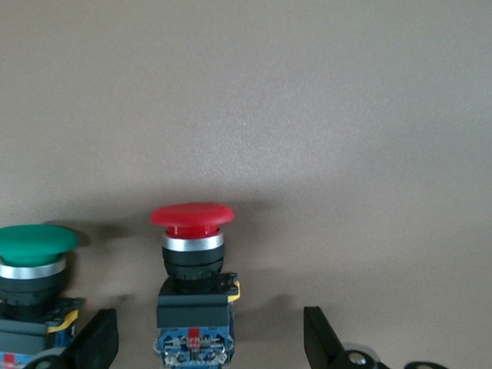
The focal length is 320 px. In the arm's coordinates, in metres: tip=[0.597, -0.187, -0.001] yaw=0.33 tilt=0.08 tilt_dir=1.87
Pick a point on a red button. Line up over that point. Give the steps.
Red button: pixel (192, 288)
Where the gripper would land: (210, 313)
Gap right in the picture ≈ -0.008 m
Gap up in the picture ≈ 0.017 m
Picture right, in the arm's axes = (cos(yaw), sin(yaw)) = (cos(0.33), sin(0.33)) = (0.946, 0.324)
Picture up, in the arm's axes = (-sin(yaw), cos(yaw)) = (-0.324, 0.946)
Move = gap right · picture right + gap up · picture up = -0.008 · (0.946, 0.324) + 0.017 · (-0.324, 0.946) = (-0.013, 0.013) m
Goal = tip + move = (0.597, -0.187) + (-0.013, 0.013) = (0.584, -0.174) m
Distance to move = √((-0.013)² + 0.013²) = 0.018 m
Lined up before the move (within 0.02 m)? 0.018 < 0.02, so yes
